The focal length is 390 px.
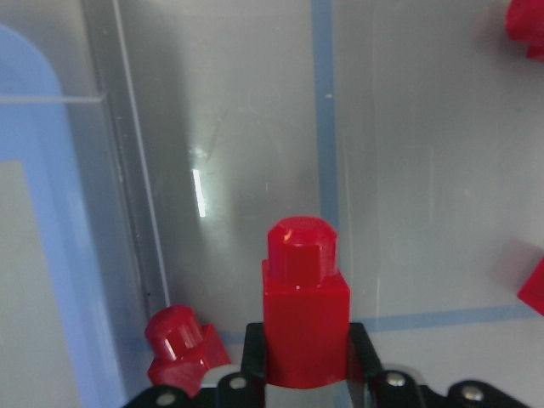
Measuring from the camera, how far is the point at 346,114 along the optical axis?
20.1 centimetres

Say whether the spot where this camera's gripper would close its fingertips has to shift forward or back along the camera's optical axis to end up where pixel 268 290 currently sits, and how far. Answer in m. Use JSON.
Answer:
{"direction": "back", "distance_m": 0.020}

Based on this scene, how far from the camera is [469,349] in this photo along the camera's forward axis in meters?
0.234

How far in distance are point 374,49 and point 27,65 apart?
0.157 metres

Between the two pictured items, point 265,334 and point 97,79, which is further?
point 97,79

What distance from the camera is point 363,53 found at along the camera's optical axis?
0.641ft

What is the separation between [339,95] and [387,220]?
0.072 m

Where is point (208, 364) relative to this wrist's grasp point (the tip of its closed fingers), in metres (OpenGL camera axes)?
(-0.045, -0.021, -0.034)

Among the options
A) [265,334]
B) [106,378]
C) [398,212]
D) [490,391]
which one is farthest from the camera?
[398,212]

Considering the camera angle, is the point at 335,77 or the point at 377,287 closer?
the point at 335,77

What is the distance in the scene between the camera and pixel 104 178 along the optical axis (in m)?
0.193

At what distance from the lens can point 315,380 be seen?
0.144 m

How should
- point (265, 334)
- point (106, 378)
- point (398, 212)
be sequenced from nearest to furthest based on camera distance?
point (265, 334) < point (106, 378) < point (398, 212)

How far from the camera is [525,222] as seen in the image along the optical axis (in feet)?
0.713

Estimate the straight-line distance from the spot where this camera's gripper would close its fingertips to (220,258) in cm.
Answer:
7.5

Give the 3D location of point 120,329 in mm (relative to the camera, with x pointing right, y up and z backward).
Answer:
(-77, -62, -197)

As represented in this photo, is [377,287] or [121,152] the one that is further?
[377,287]

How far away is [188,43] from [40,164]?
3.44 inches

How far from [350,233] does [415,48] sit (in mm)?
99

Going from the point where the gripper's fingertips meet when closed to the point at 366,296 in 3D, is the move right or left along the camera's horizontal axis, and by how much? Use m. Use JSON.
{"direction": "right", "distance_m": 0.040}

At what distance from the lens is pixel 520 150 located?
208 mm

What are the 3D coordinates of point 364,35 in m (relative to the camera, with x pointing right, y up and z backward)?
(0.044, 0.084, -0.193)

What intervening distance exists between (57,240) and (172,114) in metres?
0.079

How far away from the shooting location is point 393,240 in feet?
0.713

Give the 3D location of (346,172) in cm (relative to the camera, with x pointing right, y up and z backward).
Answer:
(3.8, 1.7, -20.8)

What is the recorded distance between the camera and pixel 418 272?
0.729 feet

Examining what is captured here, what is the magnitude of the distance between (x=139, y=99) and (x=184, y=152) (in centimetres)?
3.4
